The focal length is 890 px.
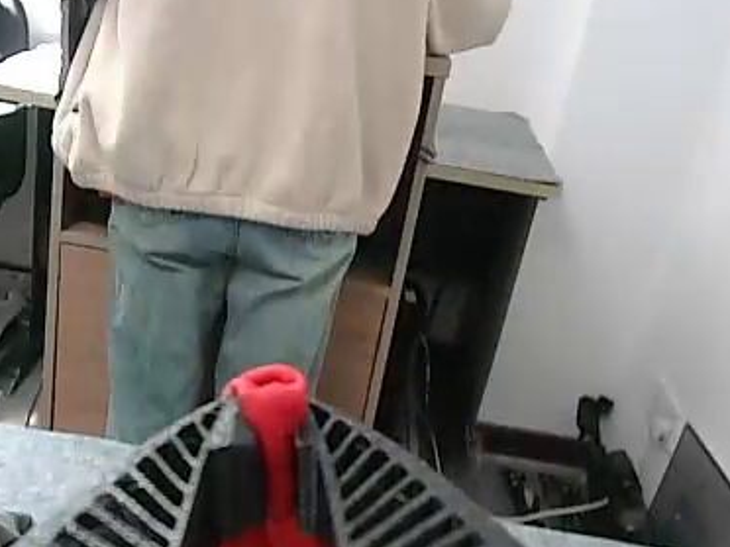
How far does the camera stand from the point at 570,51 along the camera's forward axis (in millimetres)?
1875

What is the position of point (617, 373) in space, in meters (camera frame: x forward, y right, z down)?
(2.020, 0.557, 0.221)

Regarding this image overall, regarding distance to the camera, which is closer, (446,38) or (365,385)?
(446,38)

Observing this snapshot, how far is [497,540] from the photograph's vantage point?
0.317 ft

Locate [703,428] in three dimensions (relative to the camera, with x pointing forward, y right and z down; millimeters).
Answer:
(1646, 604, 277)

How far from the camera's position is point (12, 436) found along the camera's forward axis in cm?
66.8

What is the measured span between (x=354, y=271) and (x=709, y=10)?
0.920 meters

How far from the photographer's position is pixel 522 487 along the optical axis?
2096mm

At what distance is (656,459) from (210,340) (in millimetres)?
1032

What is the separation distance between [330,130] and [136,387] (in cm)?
45.6

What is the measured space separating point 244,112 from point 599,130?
1041mm

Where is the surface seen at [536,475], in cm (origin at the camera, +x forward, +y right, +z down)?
(213.3, 40.1, 47.4)

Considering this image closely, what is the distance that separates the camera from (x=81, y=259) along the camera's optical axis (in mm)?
1281

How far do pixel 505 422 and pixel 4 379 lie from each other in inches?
45.63

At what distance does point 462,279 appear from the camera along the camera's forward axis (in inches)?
83.27

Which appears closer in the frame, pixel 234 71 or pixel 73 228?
pixel 234 71

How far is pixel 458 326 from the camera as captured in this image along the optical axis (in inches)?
86.07

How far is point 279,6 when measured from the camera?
3.241 ft

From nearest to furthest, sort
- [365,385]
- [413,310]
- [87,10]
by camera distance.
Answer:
[87,10], [365,385], [413,310]

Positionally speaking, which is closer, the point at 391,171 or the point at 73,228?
the point at 391,171

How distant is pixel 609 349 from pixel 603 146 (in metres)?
0.455

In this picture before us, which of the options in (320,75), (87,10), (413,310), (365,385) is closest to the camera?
(320,75)

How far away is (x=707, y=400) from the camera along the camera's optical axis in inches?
65.05
